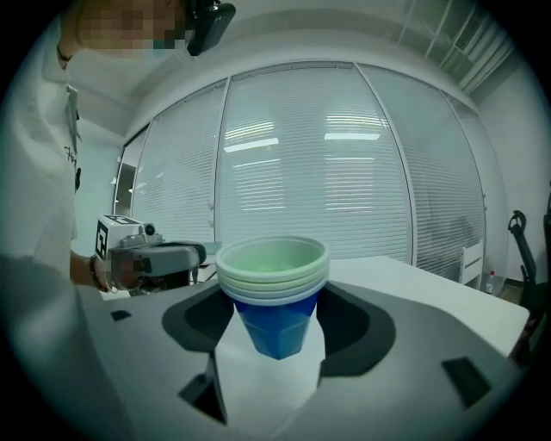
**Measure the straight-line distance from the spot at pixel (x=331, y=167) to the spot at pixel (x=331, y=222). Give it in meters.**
Roughly 0.277 m

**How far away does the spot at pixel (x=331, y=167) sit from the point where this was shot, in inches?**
Roughly 23.8 in

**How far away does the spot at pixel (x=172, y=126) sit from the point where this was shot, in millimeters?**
Roughly 875 mm

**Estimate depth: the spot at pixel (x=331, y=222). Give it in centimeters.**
Roughly 58.6 cm

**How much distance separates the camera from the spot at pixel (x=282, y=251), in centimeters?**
Roughly 9.7 cm

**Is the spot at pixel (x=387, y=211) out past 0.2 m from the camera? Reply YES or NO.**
YES

